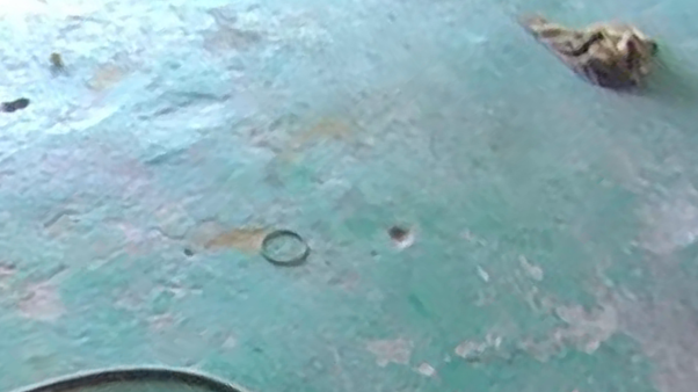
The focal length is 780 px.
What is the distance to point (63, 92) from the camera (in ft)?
5.288

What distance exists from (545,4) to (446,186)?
2.932 ft

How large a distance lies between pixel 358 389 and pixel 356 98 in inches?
28.15

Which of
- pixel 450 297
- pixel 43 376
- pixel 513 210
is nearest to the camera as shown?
pixel 43 376

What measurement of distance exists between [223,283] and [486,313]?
42.2cm

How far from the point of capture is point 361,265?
1.296 m

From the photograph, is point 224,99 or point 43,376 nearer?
point 43,376

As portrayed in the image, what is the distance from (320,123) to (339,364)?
58.9cm

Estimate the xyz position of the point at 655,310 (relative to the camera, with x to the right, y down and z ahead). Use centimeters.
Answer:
(49.9, 18.6, 126.3)

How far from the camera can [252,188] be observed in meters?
1.429

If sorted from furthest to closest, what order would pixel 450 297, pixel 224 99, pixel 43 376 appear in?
pixel 224 99 → pixel 450 297 → pixel 43 376

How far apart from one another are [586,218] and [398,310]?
41.4 centimetres

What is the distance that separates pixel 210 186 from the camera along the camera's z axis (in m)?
1.405

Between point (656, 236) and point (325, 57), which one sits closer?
point (656, 236)

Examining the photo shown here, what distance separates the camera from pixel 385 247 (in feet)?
4.371

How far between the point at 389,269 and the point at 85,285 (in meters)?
0.482

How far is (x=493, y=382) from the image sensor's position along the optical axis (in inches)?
45.38

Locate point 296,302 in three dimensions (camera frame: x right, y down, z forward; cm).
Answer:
(-8.4, 16.8, 123.8)

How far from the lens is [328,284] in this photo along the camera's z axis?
1.270 m

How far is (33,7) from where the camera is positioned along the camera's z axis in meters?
1.894

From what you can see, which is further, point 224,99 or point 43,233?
point 224,99

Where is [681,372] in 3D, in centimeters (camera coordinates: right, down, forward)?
(50.9, 27.1, 118.9)

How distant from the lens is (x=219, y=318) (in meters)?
1.186
